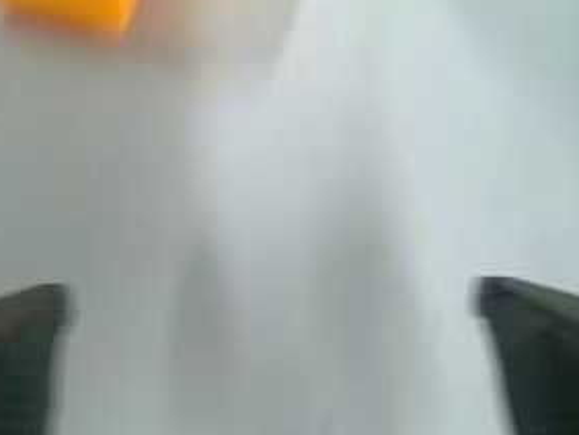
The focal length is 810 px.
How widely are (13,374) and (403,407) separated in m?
0.083

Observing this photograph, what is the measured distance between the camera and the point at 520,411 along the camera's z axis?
0.094 metres

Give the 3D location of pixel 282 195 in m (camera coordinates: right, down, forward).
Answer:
(-0.002, -0.004, 0.160)

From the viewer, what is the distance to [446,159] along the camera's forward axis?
16.9cm

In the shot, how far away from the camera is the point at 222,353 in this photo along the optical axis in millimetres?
143

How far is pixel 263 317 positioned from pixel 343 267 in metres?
0.018

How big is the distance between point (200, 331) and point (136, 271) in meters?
0.016

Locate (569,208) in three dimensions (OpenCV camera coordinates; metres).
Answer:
(0.056, -0.002, 0.167)

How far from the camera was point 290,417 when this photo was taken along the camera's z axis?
0.139 m

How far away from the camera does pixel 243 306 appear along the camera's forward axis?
0.484 feet

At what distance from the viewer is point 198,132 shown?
16.3 cm

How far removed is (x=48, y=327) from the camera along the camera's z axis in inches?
3.54

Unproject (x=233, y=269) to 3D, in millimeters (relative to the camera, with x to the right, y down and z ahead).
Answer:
(-11, 10, 151)

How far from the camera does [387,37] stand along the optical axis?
0.182 metres

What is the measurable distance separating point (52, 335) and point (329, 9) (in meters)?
0.114

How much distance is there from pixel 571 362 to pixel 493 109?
0.104 meters

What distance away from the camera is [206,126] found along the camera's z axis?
164mm

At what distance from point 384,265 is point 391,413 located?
0.093 feet
